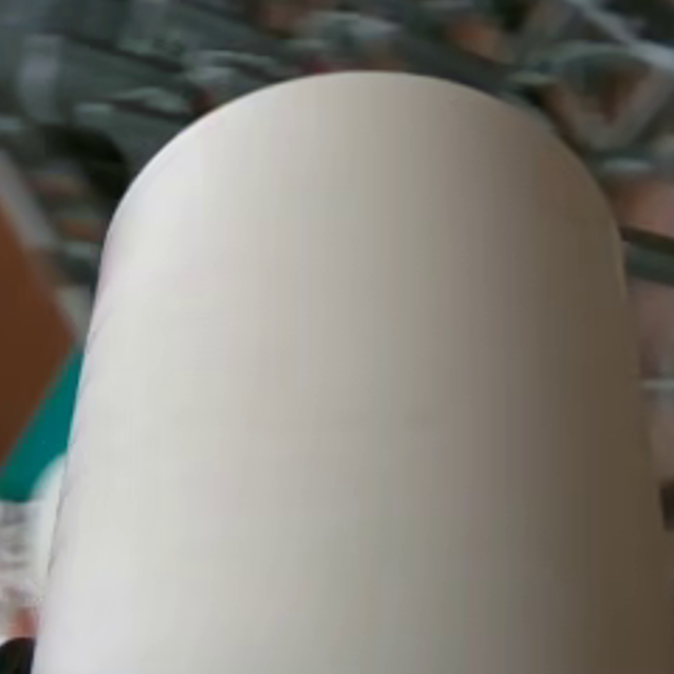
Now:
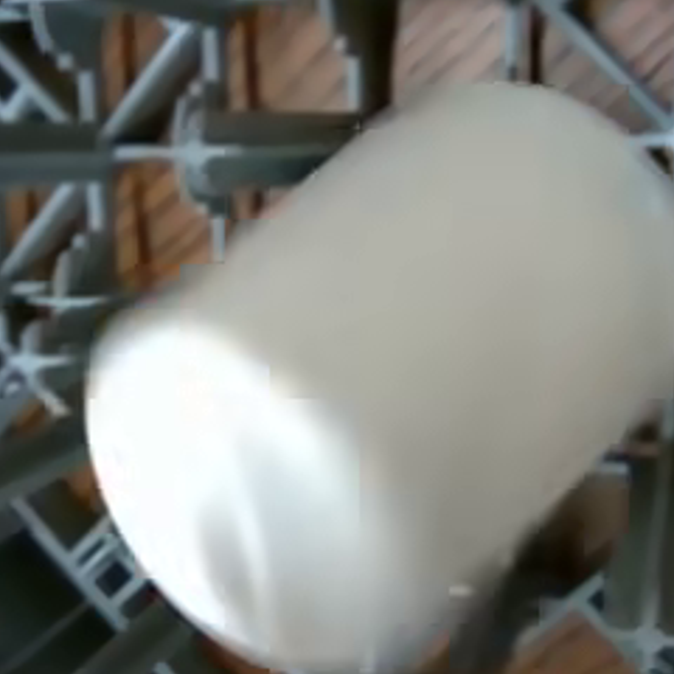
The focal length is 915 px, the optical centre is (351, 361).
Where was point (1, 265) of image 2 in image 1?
hidden
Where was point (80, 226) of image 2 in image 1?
hidden
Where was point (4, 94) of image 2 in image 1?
hidden
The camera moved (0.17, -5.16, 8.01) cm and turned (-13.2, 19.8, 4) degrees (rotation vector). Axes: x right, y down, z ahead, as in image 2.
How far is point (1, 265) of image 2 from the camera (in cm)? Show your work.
Match in image 1: hidden, so can't triangulate
Depth by eye: about 25.7 cm
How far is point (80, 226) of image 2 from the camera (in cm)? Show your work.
Match in image 1: hidden, so can't triangulate
Depth by eye: about 25.4 cm
